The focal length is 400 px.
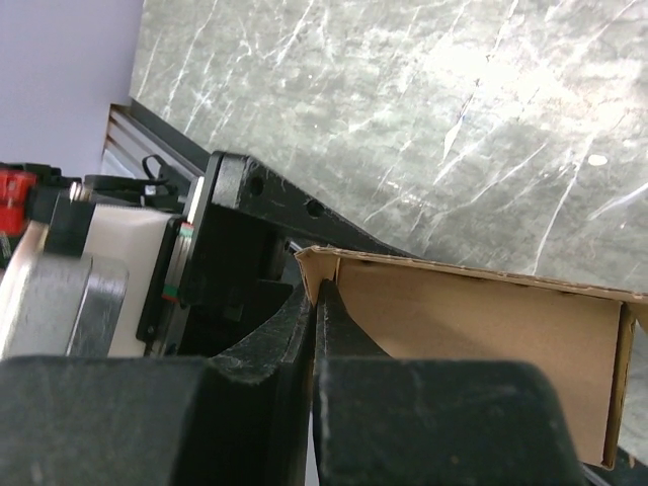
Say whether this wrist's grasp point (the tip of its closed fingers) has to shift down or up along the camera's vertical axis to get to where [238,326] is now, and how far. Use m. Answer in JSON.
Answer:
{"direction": "down", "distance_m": 0.023}

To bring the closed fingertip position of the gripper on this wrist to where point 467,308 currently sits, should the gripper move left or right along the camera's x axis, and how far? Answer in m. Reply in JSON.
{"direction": "right", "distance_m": 0.055}

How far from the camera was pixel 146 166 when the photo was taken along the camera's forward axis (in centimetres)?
53.6

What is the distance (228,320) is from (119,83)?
1.875ft

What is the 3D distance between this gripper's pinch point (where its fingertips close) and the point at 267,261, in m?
0.067

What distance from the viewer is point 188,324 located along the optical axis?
0.163 meters

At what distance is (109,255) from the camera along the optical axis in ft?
0.389

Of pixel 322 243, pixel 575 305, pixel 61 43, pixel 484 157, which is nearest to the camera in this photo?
pixel 575 305

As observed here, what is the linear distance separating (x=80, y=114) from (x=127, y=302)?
0.585 metres

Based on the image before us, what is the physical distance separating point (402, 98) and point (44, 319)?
0.263 meters

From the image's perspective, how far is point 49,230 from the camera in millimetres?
98

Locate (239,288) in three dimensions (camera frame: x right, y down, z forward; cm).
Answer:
(-4.1, 2.1, 17.9)

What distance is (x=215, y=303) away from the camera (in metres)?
0.166

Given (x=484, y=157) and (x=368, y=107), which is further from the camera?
(x=368, y=107)

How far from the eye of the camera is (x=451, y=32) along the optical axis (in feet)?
0.873

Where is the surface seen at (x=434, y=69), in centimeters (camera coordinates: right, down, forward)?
(7.2, -11.9, 27.5)

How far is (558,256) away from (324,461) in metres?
0.243

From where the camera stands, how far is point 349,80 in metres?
0.322

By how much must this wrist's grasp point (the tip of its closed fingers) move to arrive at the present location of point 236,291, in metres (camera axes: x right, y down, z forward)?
(-0.037, 0.004, 0.028)

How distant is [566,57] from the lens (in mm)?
224

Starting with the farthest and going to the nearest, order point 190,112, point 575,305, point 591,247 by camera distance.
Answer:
point 190,112 → point 591,247 → point 575,305

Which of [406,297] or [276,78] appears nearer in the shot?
[406,297]

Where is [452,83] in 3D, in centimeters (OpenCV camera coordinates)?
(8.1, -10.6, 26.8)

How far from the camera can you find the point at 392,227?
0.998ft

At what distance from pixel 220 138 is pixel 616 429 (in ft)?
1.370

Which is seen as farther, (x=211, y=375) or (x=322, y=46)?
(x=322, y=46)

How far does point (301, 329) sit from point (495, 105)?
21.8cm
